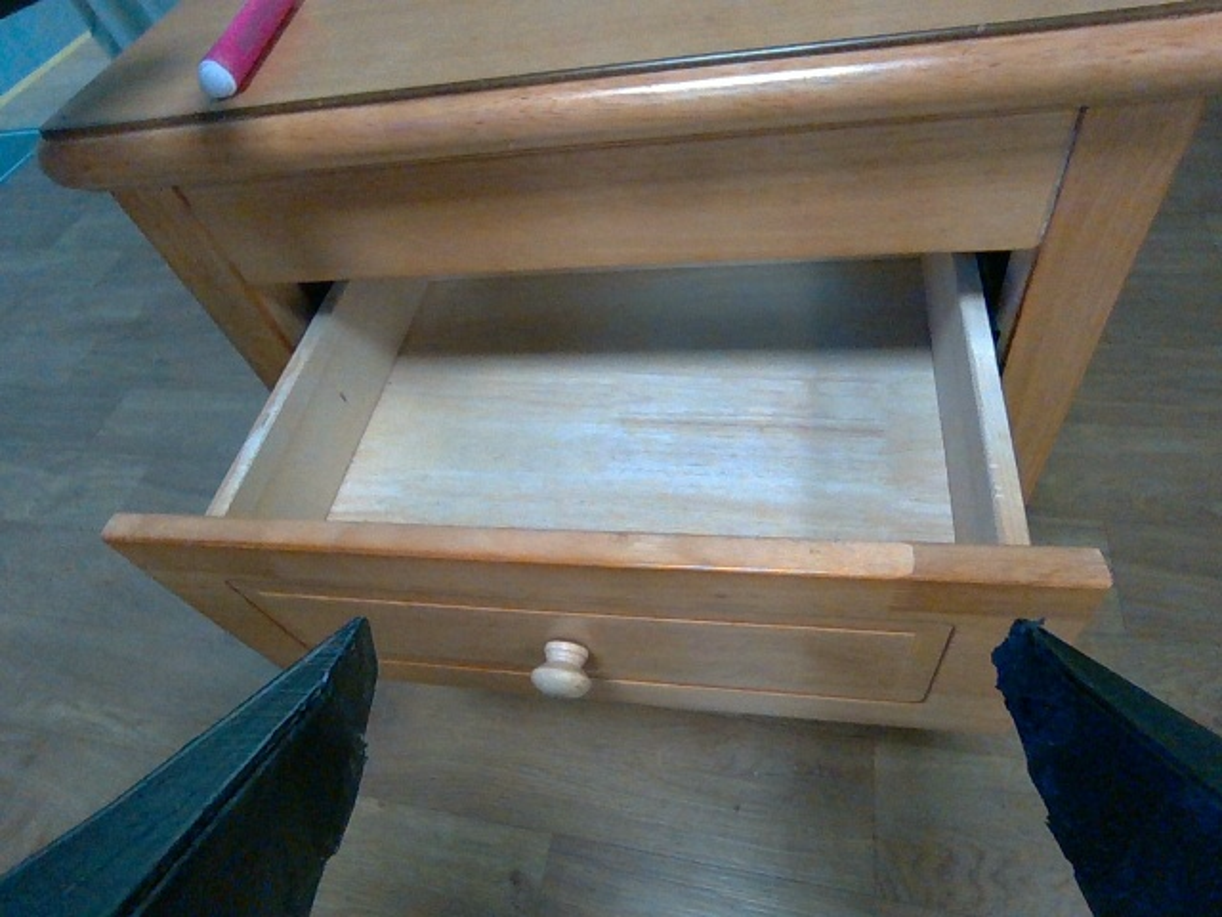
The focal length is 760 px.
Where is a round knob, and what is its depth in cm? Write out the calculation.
Position in the image: (562, 679)
Endpoints: (561, 640), (561, 696)
Apparent span = 696 - 640 = 56 px
Actual span ≈ 2.2 cm
Distance from the camera = focal length * actual span / apparent span = 760 * 2.2 / 56 = 29.9 cm
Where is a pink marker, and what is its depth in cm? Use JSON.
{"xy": [252, 33], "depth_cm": 33.3}
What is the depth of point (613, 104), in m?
0.273
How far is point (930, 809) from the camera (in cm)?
55.4
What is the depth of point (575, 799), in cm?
60.9
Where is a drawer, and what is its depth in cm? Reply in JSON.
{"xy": [728, 478], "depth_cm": 40.1}
